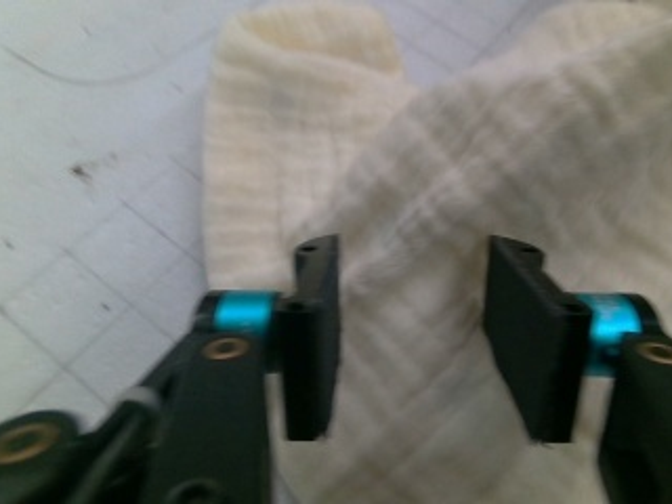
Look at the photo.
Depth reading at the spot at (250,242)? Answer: 114 millimeters.
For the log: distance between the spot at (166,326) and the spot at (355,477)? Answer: 62 millimeters.
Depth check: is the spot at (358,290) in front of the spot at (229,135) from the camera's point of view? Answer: Yes.
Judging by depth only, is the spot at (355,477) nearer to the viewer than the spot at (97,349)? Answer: Yes.
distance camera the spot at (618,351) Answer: 66 millimeters.
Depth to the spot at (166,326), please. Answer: 121 millimeters.
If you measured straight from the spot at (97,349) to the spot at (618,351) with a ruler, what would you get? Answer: 114 millimeters.
